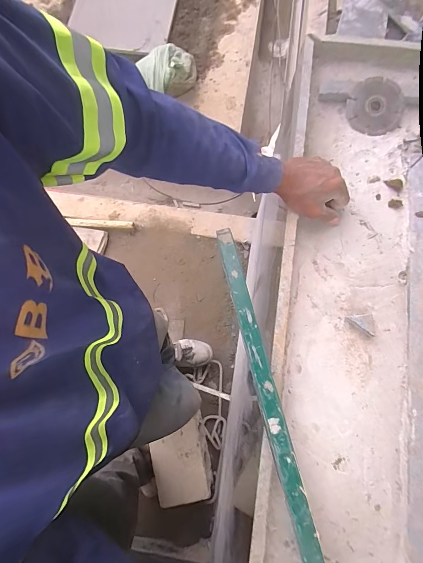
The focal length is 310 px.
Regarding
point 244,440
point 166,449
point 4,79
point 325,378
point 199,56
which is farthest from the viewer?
point 199,56

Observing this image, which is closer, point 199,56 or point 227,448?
point 227,448

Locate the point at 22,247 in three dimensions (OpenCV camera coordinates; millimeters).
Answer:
(-127, -23, 206)

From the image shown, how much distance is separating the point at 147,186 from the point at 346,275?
158.4 centimetres

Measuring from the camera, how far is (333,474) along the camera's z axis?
43.1 cm

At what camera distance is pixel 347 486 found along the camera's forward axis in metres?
0.43

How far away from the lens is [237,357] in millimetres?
1412

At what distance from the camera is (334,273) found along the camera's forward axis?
49.9 cm

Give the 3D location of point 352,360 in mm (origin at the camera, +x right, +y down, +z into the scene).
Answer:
(214, 120, 466)

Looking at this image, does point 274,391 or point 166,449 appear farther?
point 166,449

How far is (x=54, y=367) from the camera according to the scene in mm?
240

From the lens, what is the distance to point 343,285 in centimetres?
49.4

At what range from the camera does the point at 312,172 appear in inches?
18.24

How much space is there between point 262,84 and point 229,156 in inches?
70.35

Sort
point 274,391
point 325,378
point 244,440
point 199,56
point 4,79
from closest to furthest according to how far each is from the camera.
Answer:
point 4,79, point 274,391, point 325,378, point 244,440, point 199,56

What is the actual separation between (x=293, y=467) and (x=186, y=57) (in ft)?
6.18

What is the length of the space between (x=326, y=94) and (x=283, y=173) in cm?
24.0

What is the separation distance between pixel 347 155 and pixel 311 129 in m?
0.08

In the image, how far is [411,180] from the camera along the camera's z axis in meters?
0.52

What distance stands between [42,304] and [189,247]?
1285mm

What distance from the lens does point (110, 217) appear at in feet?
4.97

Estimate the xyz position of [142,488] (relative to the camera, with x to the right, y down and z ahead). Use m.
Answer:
(-0.268, 0.812, 1.207)

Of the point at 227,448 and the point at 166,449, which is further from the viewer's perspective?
the point at 227,448
